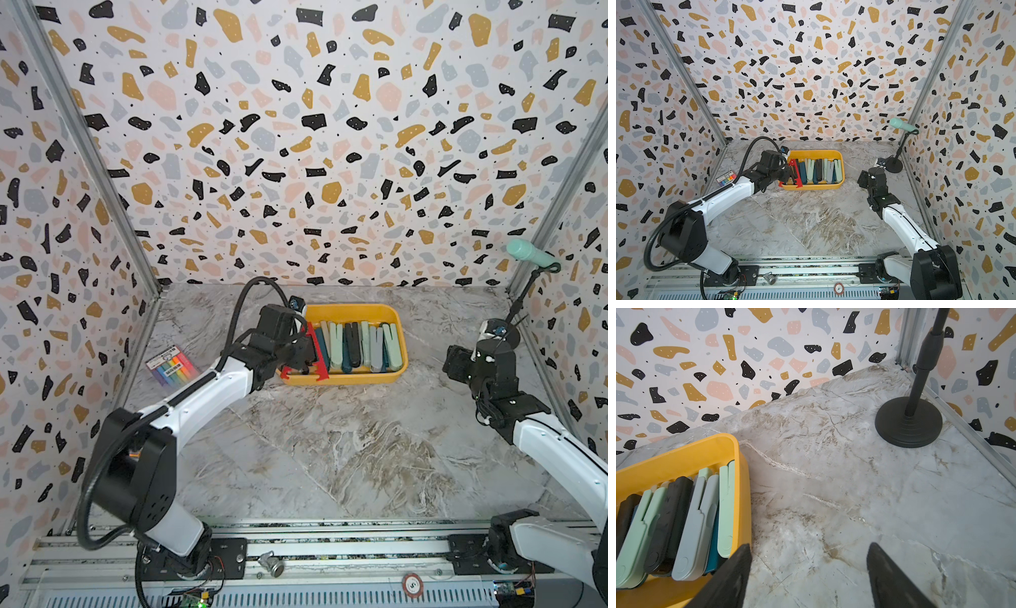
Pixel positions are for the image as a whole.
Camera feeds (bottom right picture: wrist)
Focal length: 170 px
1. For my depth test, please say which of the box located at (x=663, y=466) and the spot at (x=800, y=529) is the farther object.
box located at (x=663, y=466)
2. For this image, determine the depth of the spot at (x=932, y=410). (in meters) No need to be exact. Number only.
0.32
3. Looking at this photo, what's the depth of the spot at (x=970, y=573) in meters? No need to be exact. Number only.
0.21
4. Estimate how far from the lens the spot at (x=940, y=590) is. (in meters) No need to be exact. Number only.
0.21
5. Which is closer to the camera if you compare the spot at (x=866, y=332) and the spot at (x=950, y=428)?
spot at (x=950, y=428)
